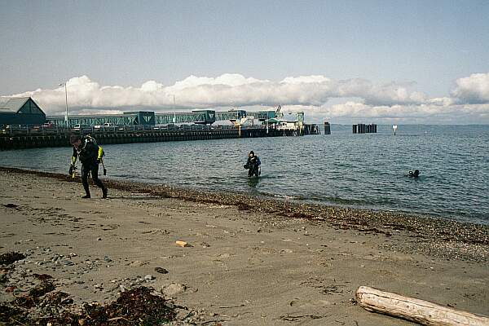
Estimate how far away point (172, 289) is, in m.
5.203
